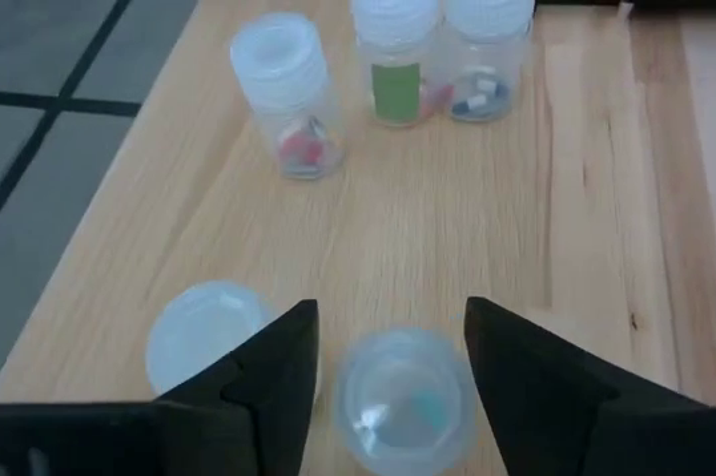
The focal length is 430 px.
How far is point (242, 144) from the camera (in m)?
0.221
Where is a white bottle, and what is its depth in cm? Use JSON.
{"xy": [395, 24], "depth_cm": 16.2}
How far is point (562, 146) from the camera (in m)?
0.375
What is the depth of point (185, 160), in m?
0.221
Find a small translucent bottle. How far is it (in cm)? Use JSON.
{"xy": [277, 59], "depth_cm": 15.7}
